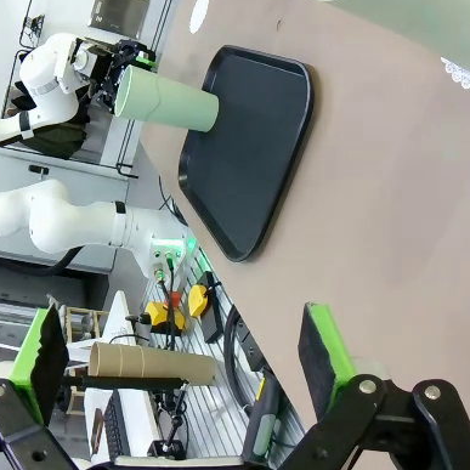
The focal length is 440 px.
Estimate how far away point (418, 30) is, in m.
0.220
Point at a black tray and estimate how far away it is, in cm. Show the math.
Position in the image: (237, 164)
Opposite edges: (214, 237), (271, 56)
Apparent size = sqrt((271 - 214)^2 + (237 - 56)^2) = 190 px
True size ≈ 26.5 cm
Distance from the camera = focal length * true size / apparent size = 440 * 26.5 / 190 = 61.4 cm
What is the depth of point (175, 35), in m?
1.045
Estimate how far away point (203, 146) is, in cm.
75.0
